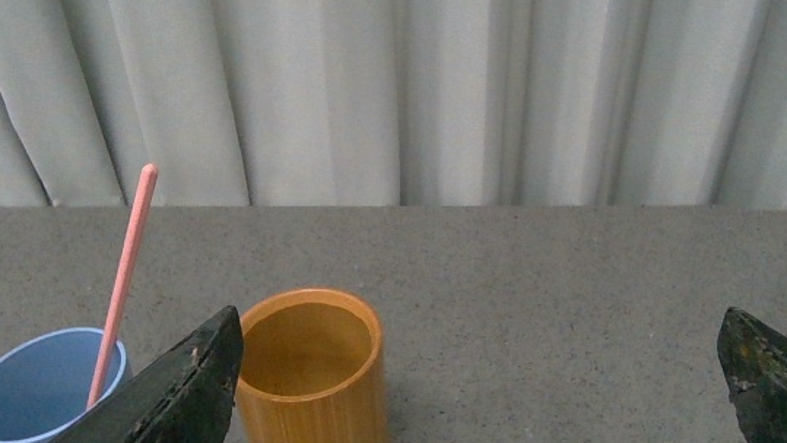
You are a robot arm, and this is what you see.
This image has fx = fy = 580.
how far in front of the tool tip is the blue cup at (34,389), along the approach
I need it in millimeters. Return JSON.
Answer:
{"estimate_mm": 162}
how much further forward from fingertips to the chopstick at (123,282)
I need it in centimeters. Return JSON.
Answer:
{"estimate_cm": 16.7}
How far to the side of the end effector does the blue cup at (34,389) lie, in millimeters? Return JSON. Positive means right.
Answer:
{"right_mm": -240}
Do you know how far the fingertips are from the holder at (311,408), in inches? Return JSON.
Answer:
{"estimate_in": 8.1}
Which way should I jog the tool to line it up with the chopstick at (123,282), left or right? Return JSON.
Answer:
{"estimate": "left"}
